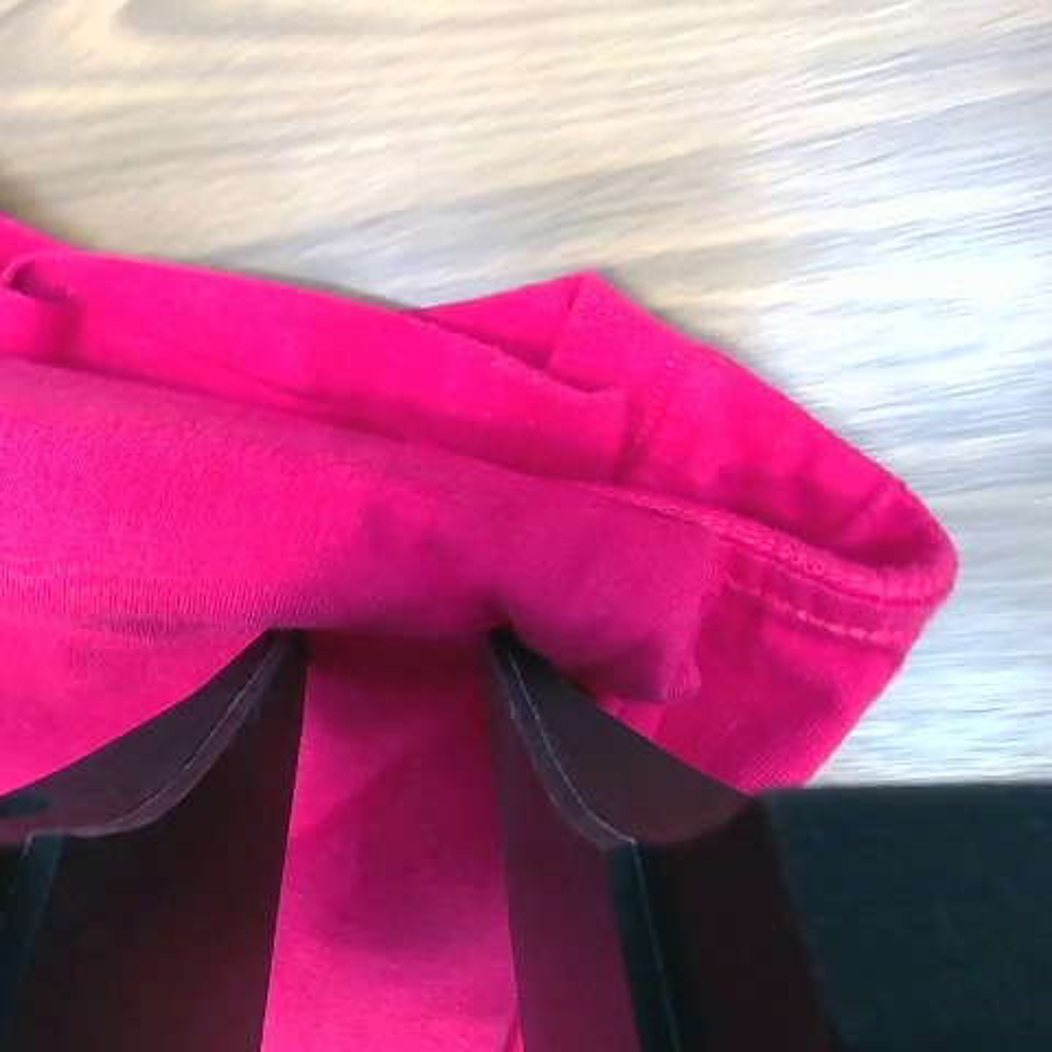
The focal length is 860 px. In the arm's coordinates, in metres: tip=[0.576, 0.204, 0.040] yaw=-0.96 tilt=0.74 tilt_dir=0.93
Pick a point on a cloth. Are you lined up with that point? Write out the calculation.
Cloth: at (33, 472)
Spot straight below the gripper: (391, 644)
Error right in the picture: about -0.048 m
Error up in the picture: about 0.032 m
Picture right, in the arm's axes = (cos(yaw), sin(yaw)) = (cos(-0.96), sin(-0.96)) = (0.574, -0.819)
Picture up, in the arm's axes = (-sin(yaw), cos(yaw)) = (0.819, 0.574)
Move = error right * picture right + error up * picture up = -0.048 * (0.574, -0.819) + 0.032 * (0.819, 0.574) = (-0.001, 0.058) m
Goal = tip + move = (0.576, 0.204) + (-0.001, 0.058) = (0.575, 0.262) m
Distance to move = sqrt((-0.001)^2 + 0.058^2) = 0.058 m
Lined up (within 0.02 m)? 0.058 >= 0.02, so no
